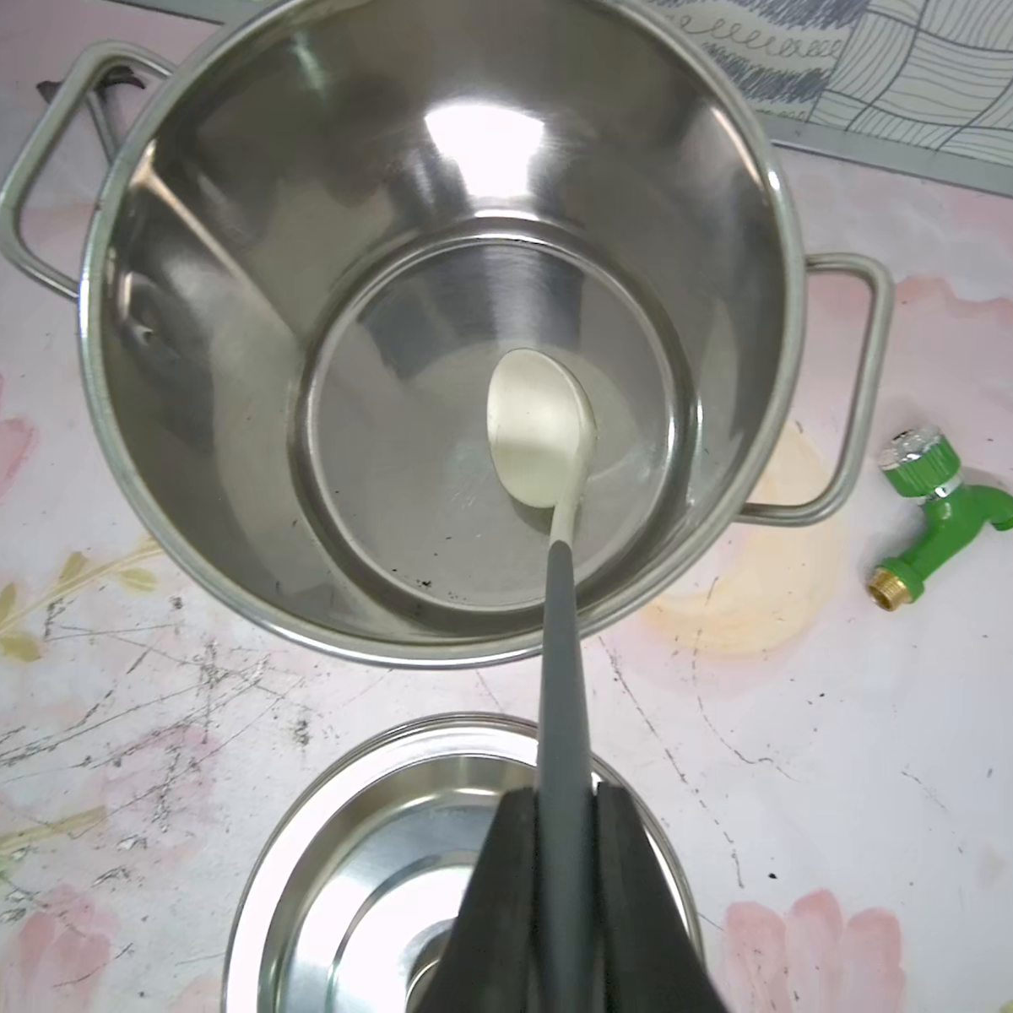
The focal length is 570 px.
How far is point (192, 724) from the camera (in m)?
0.342
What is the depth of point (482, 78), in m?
0.279
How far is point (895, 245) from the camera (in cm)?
39.5
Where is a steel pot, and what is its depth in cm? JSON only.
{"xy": [283, 176], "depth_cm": 27.8}
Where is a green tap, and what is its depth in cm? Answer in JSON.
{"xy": [939, 517], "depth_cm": 34.2}
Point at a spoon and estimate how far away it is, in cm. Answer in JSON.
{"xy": [542, 430], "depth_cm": 29.3}
